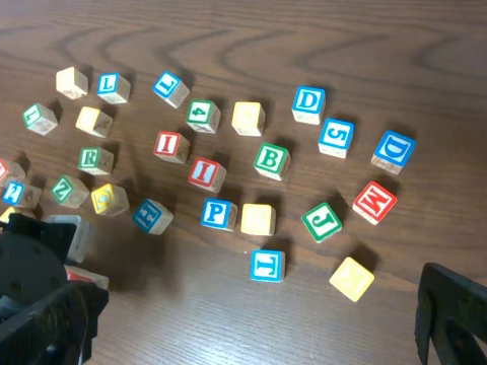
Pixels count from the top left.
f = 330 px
Am I to the right of the yellow cube at [352, 279], meaning I should slide left? Answer: No
Looking at the image, is the block at [375, 202] situated on the gripper's left or right? Answer: right
What is the remaining forward travel for the fingers to reach the block at [375, 202] in inches? Answer: 8.2
What is the projected distance from the fingertips to the yellow cube at [352, 279] along the approach direction in inches? Answer: 6.7
